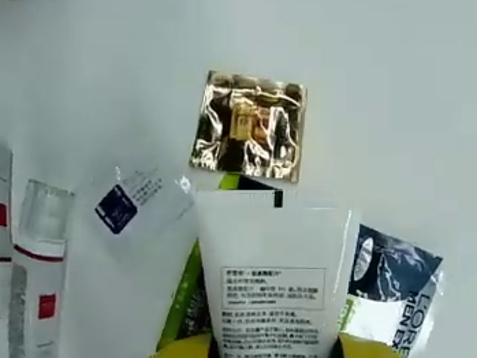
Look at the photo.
Q1. Before I do anything, I need to know how wide the sachets is.
A1. ~0.065m

Q2. Looking at this photo, what's the depth of the white tube?
A2. ~0.097m

Q3. The desk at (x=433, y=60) — depth?
A3. ~0.196m

